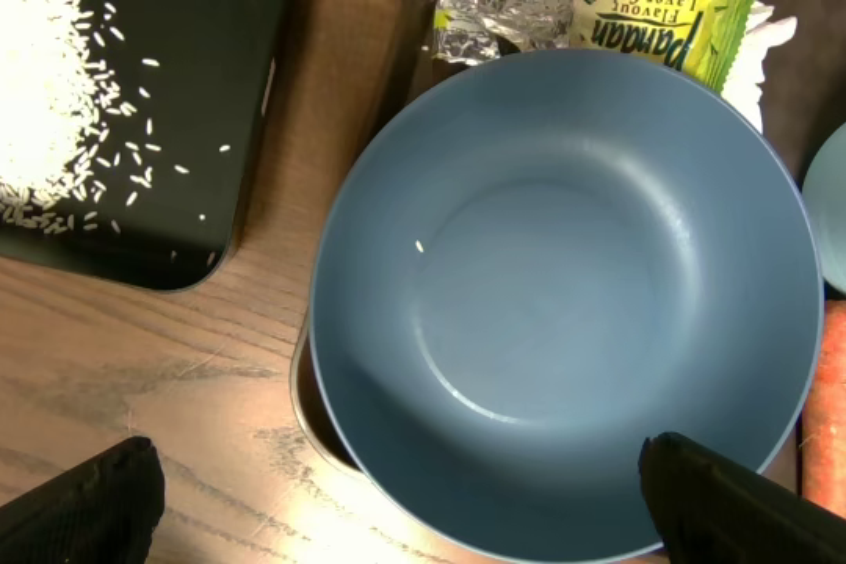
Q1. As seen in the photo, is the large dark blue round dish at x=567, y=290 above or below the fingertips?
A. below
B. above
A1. B

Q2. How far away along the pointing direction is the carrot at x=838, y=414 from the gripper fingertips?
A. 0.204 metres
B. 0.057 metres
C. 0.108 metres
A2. C

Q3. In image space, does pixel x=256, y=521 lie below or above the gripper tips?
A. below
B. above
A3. A

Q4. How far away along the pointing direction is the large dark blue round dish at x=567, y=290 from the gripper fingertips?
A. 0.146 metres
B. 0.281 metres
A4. A

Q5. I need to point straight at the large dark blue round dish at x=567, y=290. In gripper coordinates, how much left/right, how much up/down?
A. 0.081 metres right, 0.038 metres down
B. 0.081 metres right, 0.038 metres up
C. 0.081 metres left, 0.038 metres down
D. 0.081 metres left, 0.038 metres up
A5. A

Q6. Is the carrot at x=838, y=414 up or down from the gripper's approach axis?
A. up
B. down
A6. B

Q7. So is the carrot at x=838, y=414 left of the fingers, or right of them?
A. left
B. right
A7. B

